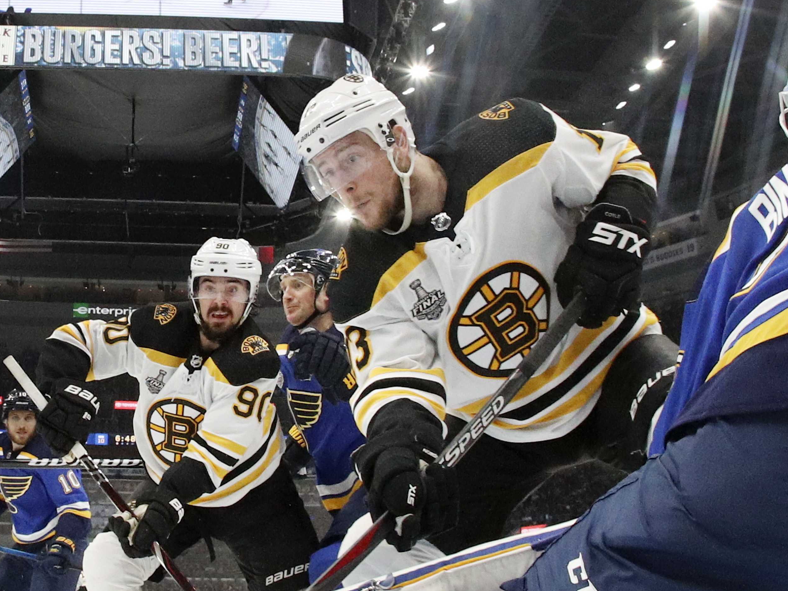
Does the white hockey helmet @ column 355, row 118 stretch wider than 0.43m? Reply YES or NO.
NO
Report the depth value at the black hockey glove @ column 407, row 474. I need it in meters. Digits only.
2.13
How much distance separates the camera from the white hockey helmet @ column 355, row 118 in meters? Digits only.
2.38
